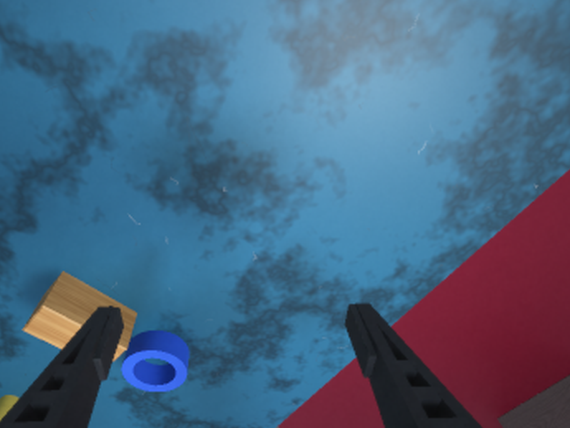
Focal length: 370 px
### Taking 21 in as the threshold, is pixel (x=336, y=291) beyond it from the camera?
no

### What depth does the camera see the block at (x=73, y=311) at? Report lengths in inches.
8 in

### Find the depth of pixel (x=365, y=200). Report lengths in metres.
0.23 m

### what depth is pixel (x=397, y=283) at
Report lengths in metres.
0.27 m

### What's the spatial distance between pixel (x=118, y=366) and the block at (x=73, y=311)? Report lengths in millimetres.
92 mm

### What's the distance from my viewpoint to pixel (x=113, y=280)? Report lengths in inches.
9 in

